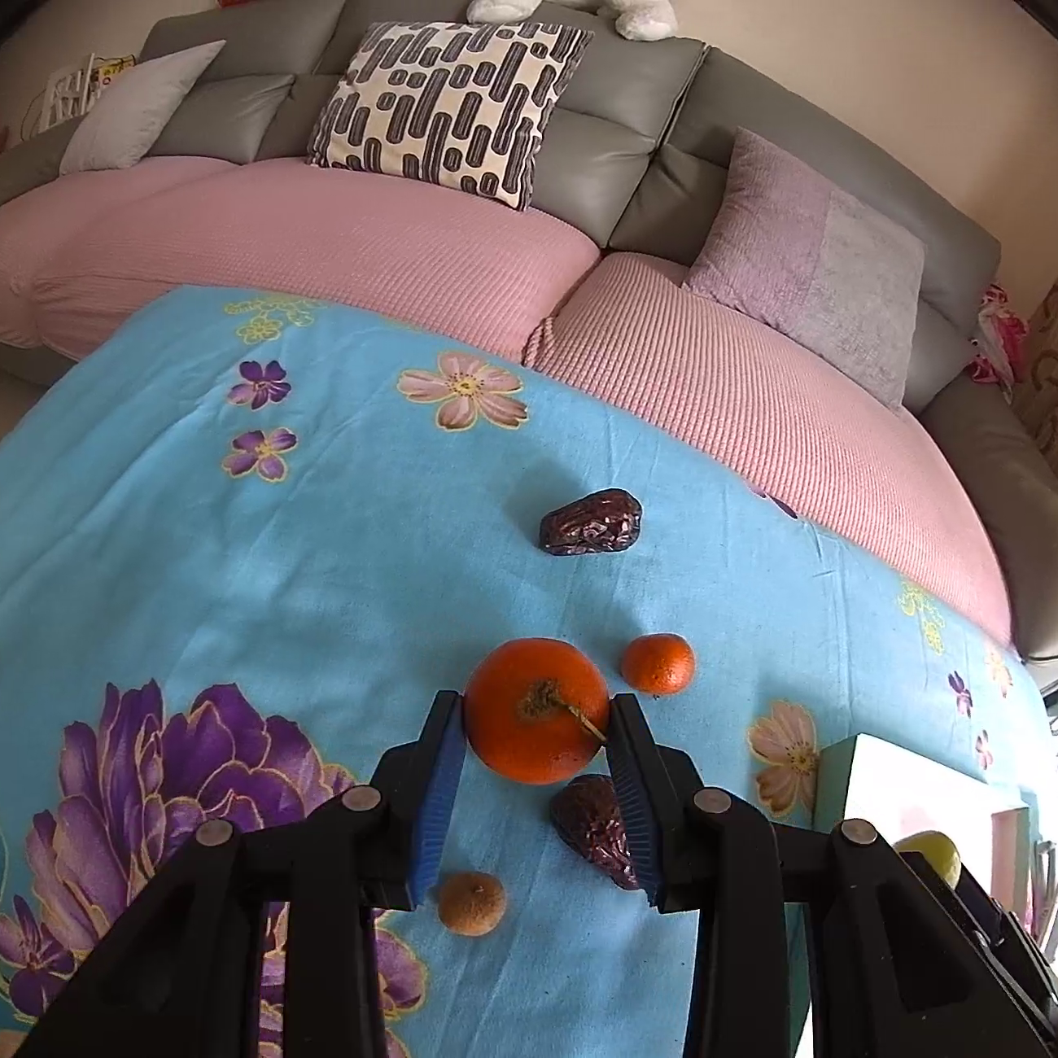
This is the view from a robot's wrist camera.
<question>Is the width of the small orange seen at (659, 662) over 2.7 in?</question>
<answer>no</answer>
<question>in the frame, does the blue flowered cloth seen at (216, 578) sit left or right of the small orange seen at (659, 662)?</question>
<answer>left</answer>
